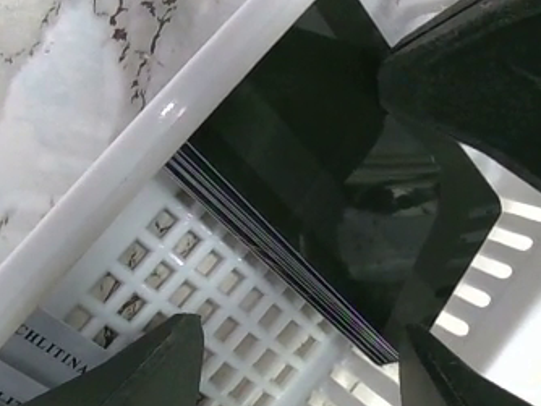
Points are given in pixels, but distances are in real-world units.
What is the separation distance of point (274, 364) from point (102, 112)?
7.6 cm

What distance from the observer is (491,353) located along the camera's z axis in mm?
148

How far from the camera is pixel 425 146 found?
156 mm

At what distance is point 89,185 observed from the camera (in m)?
0.10

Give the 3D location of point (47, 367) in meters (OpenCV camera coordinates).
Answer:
(-0.046, 0.034, 0.132)

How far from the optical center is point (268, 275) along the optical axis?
6.27 inches

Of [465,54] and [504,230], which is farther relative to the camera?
[504,230]

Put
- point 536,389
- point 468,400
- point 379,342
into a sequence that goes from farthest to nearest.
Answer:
point 536,389, point 379,342, point 468,400

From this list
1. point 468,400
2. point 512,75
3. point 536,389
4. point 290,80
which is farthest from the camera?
point 536,389

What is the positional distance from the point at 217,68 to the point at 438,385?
2.43 inches

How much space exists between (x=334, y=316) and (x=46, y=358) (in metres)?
0.07

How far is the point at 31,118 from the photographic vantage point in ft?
0.44

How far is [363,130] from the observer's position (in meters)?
0.15

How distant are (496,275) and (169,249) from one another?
8.4cm

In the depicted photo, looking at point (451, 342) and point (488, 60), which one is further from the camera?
point (451, 342)

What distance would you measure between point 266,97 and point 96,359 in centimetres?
6.7

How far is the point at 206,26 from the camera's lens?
14.6cm

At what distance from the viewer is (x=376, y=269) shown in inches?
6.18

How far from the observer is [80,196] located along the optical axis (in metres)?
0.10

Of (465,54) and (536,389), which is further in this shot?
(536,389)

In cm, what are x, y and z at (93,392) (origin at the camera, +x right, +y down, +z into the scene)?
(-2.7, 2.9, 9.7)

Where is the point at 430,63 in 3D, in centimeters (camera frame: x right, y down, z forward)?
(3.2, -2.7, 12.7)

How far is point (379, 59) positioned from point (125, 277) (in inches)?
3.01
